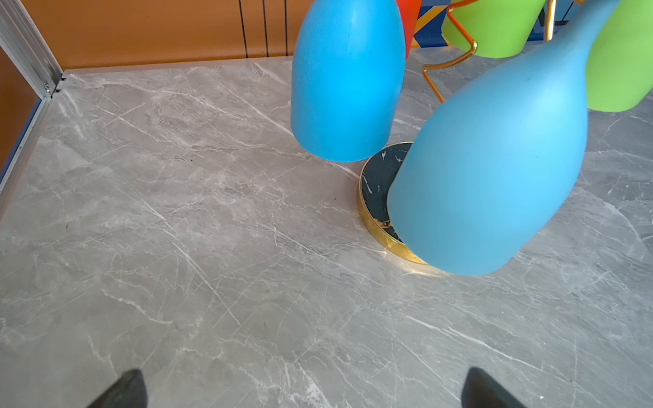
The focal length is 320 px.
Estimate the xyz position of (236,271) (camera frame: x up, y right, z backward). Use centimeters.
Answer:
(-6.7, -9.7, -34.0)

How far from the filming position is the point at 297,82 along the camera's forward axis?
22.1cm

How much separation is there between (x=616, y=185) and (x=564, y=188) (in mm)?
390

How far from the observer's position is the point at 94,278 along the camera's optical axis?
12.75 inches

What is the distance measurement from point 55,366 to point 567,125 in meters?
0.405

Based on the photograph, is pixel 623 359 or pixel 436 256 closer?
pixel 436 256

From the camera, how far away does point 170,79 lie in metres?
0.506

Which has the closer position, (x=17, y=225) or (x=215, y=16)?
(x=17, y=225)

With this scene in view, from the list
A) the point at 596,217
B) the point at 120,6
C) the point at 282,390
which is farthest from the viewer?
the point at 120,6

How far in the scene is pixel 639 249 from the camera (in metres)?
0.391

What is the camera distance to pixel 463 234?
17.5 cm

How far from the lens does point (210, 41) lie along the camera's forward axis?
1.806 ft

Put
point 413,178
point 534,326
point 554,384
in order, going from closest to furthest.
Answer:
point 413,178 < point 554,384 < point 534,326

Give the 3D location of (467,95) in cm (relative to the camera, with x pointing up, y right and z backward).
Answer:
(4.8, 6.6, -15.9)

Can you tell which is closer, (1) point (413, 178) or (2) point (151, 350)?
(1) point (413, 178)

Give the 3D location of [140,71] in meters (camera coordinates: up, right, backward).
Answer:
(0.204, -0.307, -0.514)

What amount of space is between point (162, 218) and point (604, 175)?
564 mm

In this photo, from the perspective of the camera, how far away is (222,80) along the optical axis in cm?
51.2

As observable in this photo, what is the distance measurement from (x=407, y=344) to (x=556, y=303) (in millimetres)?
164

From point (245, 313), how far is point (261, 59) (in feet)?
1.339

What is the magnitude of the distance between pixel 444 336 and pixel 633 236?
267 mm

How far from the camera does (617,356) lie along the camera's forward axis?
32.4cm

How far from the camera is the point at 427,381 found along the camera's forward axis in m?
0.298
